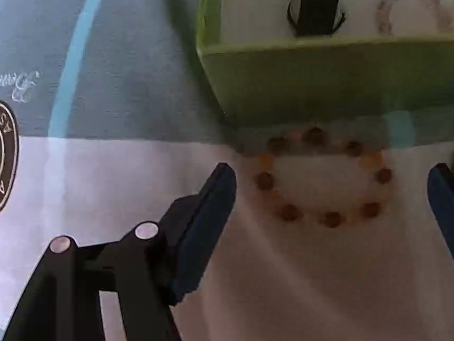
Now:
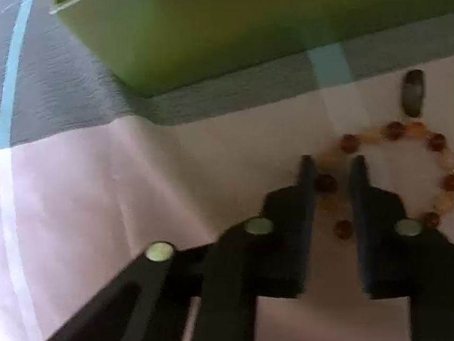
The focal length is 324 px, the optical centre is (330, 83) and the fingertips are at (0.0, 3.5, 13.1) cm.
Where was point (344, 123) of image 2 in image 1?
[408, 179]
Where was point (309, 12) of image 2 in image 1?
[391, 85]
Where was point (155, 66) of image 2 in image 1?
[261, 108]
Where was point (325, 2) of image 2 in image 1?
[406, 82]
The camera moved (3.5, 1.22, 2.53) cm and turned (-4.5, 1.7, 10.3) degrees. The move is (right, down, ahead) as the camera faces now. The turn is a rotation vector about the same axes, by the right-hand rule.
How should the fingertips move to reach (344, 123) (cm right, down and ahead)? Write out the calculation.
In image 1: (408, 179)
Lens distortion: small
Corrected for the turn = (408, 179) rotated by (4.5, -1.7, -10.3) degrees = (410, 137)
Parallax in x = 410 − 344 = 66 px
Pixels from centre = 410 − 330 = 80 px
Depth = (focal length × move right − pixels from centre × move ahead) ÷ parallax = (324 × 3.5 − 80 × 2.53) ÷ 66 = (1134 − 202.4) ÷ 66 = 931.6 ÷ 66 = 14.1 cm
Right of the camera = (x − centre x) × depth ÷ focal length = (344 − 330) × 14.1 ÷ 324 = 0.6 cm
Down from the camera = (y − centre y) × depth ÷ focal length = (123 − 83) × 14.1 ÷ 324 = 1.7 cm
From the fingertips = (right, down, depth) − fingertips = (0.6, 1.7, 14.1) − (0.0, 3.5, 13.1) = (0.6, -1.8, 1.0) cm
Would the fingertips close on that exact spot? maybe
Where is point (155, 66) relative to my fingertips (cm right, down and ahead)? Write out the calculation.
In image 1: (261, 108)
Lens distortion: too large to triangulate
Depth ≈ 11.1 cm
Right of the camera ≈ -6.7 cm
Down from the camera ≈ -0.7 cm
From the fingertips = (right, down, depth) − fingertips = (-6.7, -0.7, 11.1) − (0.0, 3.5, 13.1) = (-6.7, -4.2, -2.0) cm
Would the fingertips close on that exact spot? no
